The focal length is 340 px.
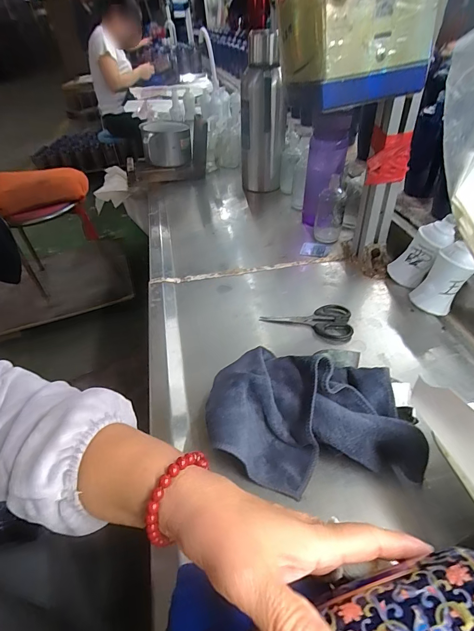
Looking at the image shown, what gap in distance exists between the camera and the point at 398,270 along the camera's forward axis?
57.3cm

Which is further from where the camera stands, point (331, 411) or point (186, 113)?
point (186, 113)

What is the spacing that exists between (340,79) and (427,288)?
314 millimetres

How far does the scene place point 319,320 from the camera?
0.52 metres

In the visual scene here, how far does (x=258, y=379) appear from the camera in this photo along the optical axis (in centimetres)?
37.6

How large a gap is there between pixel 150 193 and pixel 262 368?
715 millimetres

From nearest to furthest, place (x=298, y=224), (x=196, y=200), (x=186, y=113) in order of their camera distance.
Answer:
(x=298, y=224) → (x=196, y=200) → (x=186, y=113)

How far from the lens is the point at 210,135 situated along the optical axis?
1004mm

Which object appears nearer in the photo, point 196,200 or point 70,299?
point 196,200

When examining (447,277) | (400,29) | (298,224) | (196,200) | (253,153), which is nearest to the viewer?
(400,29)

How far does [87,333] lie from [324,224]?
1.32 metres

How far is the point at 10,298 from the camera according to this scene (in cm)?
161.6

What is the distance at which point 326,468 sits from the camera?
1.128 ft

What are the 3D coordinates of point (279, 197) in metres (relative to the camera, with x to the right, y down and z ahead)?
(0.110, -0.304, 0.877)

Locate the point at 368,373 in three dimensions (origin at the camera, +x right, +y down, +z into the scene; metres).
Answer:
(0.151, 0.067, 0.393)

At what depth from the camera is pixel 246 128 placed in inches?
33.40

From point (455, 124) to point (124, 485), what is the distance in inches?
15.27

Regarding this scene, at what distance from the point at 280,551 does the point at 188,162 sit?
1000mm

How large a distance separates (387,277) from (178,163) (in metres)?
0.68

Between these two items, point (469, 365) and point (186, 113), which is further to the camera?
point (186, 113)

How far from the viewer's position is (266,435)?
0.37 metres

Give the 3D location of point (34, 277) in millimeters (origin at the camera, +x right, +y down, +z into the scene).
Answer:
(-904, -168, 1525)

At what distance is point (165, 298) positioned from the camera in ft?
1.82
